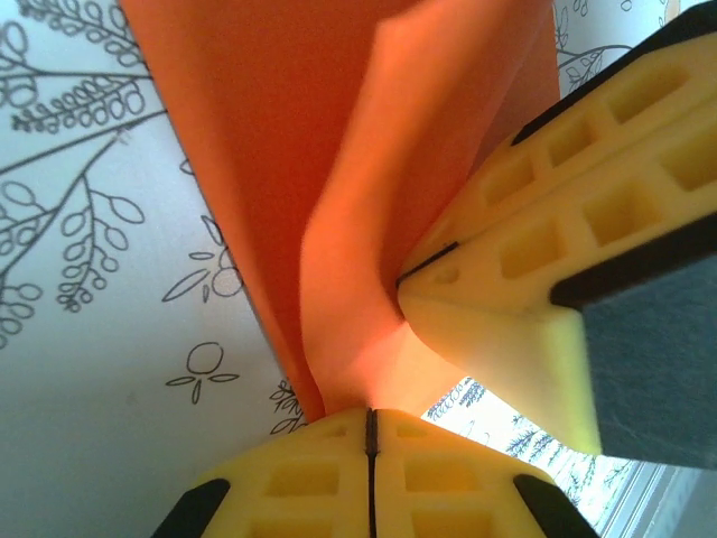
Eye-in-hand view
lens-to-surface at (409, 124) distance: 0.085 m
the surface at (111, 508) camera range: 0.065 m
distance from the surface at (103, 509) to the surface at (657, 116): 0.099 m
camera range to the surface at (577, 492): 0.182 m
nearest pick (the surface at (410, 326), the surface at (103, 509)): the surface at (103, 509)
